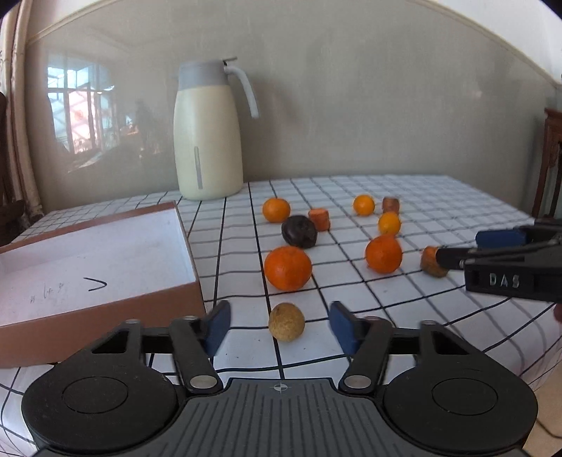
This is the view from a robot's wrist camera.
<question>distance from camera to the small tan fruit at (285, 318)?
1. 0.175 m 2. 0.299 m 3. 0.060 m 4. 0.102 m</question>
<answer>1</answer>
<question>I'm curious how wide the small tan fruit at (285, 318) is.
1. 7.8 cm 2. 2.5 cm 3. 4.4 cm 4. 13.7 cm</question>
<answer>2</answer>
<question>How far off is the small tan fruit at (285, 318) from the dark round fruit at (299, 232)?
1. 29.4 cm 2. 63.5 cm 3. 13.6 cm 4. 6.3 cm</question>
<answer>3</answer>
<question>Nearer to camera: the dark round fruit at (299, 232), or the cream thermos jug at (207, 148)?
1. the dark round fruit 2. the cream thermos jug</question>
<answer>1</answer>
